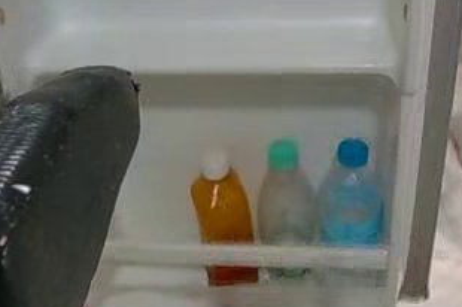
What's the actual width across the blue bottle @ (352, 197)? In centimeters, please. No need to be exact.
6 centimeters.
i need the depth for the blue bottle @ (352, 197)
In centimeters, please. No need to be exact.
59 centimeters.
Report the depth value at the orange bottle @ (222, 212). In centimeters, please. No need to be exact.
62 centimeters.
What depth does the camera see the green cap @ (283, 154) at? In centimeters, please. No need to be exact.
59 centimeters.
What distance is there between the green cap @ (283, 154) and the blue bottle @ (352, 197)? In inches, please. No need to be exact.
3 inches.
